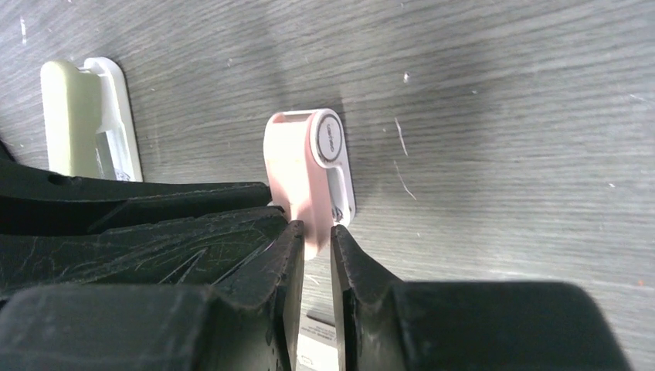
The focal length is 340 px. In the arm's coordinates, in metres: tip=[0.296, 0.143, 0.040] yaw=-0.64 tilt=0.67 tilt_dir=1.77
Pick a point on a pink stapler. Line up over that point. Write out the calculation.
Pink stapler: pixel (306, 154)
Where the gripper would land: (316, 230)
Offset right in the image ≈ -0.004 m
Offset up in the image ≈ 0.036 m
Image right, in the arm's axes = (cos(yaw), sin(yaw)) = (cos(-0.64), sin(-0.64)) = (0.802, -0.597)
Image up, in the arm's axes = (-sin(yaw), cos(yaw)) = (0.597, 0.802)
Move = offset right × image right + offset up × image up = -0.004 × (0.802, -0.597) + 0.036 × (0.597, 0.802) = (0.018, 0.031) m
New position = tip + move = (0.296, 0.143) + (0.018, 0.031) = (0.314, 0.174) m
Distance to move = √(0.018² + 0.031²) = 0.036 m
Lined up already (within 0.02 m)? 0.036 ≥ 0.02, so no
